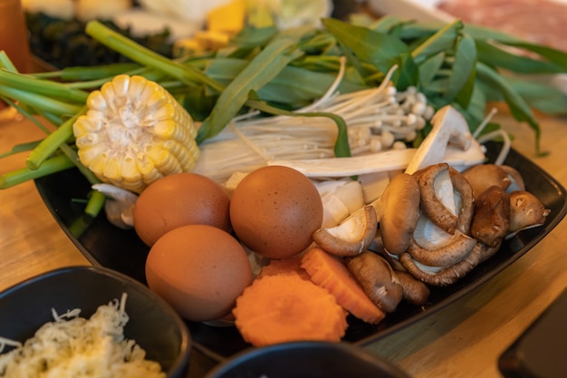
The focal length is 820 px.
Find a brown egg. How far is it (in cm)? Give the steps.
Position in the image: (198, 271)
Opposite edges: (148, 256), (246, 285)
Size in pixels = sqrt((246 - 148)^2 + (285 - 256)^2) = 102 px
Physical size: about 4.6 cm
Distance = focal length * physical size / size in pixels = 820 * 4.6 / 102 = 37.0 cm
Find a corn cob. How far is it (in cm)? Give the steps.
Position in the image: (135, 133)
Opposite edges: (77, 120), (198, 150)
Size in pixels = sqrt((198 - 77)^2 + (150 - 120)^2) = 125 px
Physical size: about 6.7 cm
Distance = focal length * physical size / size in pixels = 820 * 6.7 / 125 = 44.0 cm
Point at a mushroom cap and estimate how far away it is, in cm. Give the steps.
Position in the image: (399, 212)
Opposite edges: (394, 254), (405, 173)
Size in pixels = sqrt((405 - 394)^2 + (254 - 173)^2) = 82 px
Physical size: about 3.9 cm
Distance = focal length * physical size / size in pixels = 820 * 3.9 / 82 = 39.0 cm
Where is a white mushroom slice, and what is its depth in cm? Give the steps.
Position in the image: (379, 161)
Opposite edges: (267, 163), (483, 154)
Size in pixels = sqrt((483 - 267)^2 + (163 - 154)^2) = 216 px
Physical size: about 12.1 cm
Distance = focal length * physical size / size in pixels = 820 * 12.1 / 216 = 45.9 cm
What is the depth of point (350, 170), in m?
0.456
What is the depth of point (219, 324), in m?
0.389
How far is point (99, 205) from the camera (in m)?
0.450
